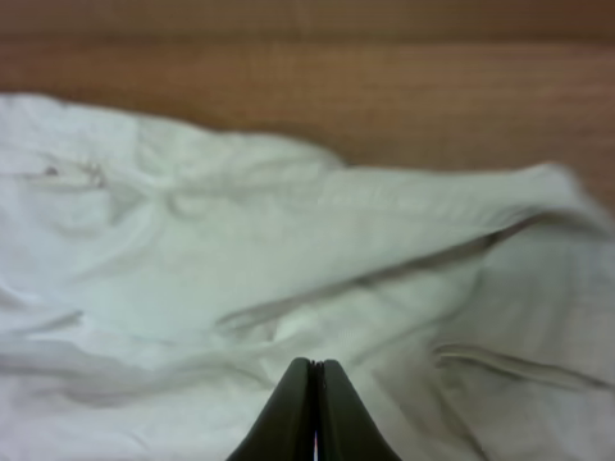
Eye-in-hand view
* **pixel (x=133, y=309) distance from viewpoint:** 24.2 centimetres.
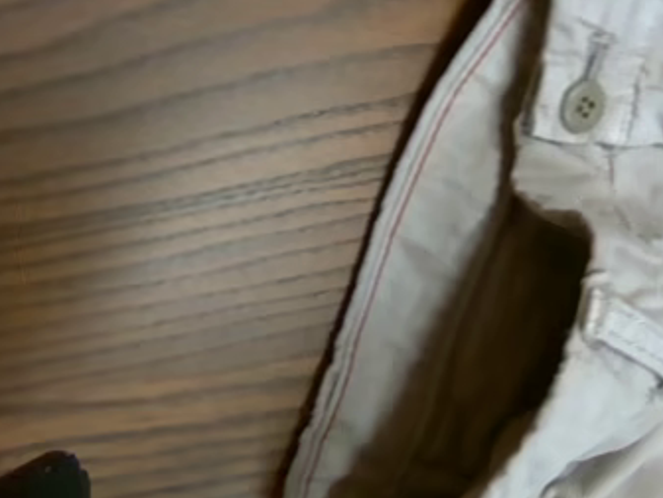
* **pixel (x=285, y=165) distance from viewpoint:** 19.9 centimetres.
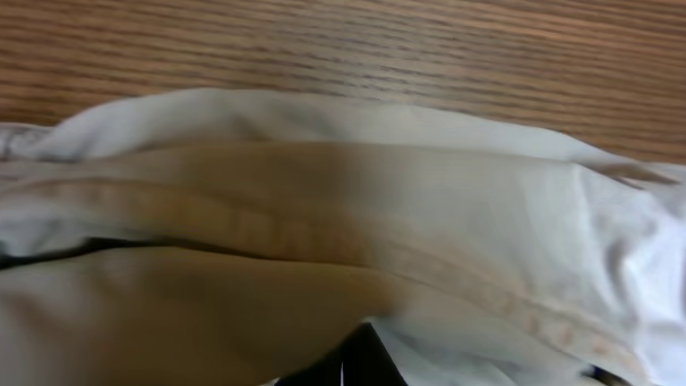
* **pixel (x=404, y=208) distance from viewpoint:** 14.7 centimetres.
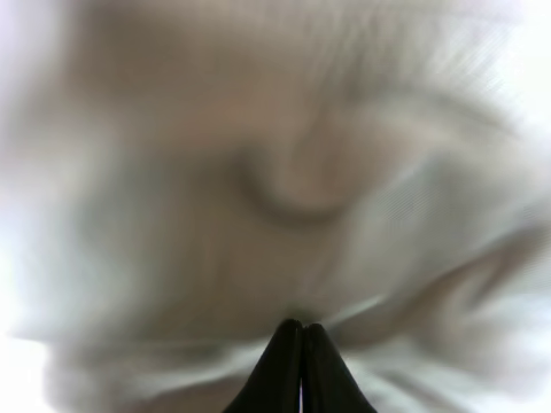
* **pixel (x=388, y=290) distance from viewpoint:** 11.0 centimetres.
